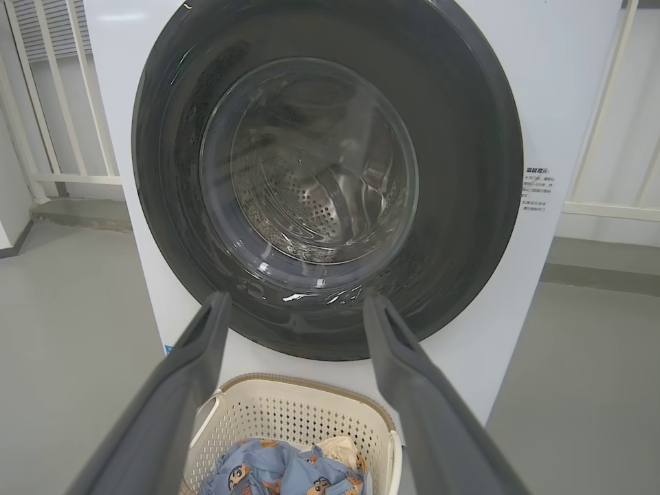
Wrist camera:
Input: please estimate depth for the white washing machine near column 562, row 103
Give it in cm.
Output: 34.5 cm
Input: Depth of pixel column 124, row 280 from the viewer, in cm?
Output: 108.3 cm
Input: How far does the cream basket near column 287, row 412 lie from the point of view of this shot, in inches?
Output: 22.5 in
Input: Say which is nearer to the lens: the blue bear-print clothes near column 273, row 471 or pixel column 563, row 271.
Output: the blue bear-print clothes near column 273, row 471
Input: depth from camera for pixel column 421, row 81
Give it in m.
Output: 0.332 m
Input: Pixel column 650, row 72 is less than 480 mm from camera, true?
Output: no
